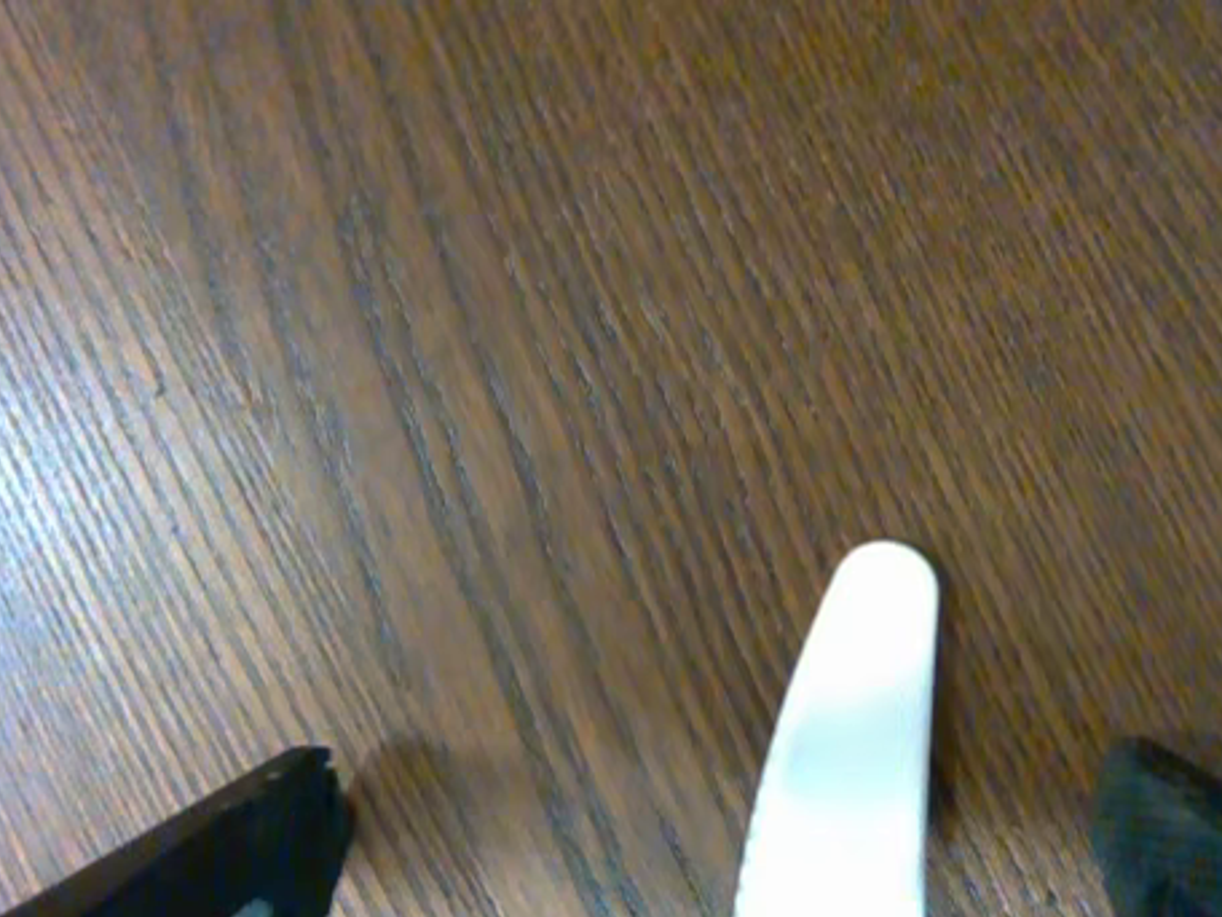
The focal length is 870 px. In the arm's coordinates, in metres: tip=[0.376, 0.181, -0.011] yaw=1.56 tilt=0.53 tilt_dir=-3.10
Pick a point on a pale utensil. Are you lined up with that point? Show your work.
Pale utensil: at (845, 752)
Spot straight below the gripper: (719, 777)
Error right in the image: about 0.014 m
Error up in the image: about 0.004 m
Image right, in the arm's axes = (cos(yaw), sin(yaw)) = (cos(1.56), sin(1.56)) = (0.011, 1.000)
Image up, in the arm's axes = (-sin(yaw), cos(yaw)) = (-1.000, 0.011)
Move = error right * image right + error up * image up = 0.014 * (0.011, 1.000) + 0.004 * (-1.000, 0.011) = (-0.004, 0.014) m
Target = tip + move = (0.376, 0.181) + (-0.004, 0.014) = (0.372, 0.195) m
Distance to move = sqrt((-0.004)^2 + 0.014^2) = 0.015 m
Lined up (within 0.02 m)? 0.015 < 0.02, so yes
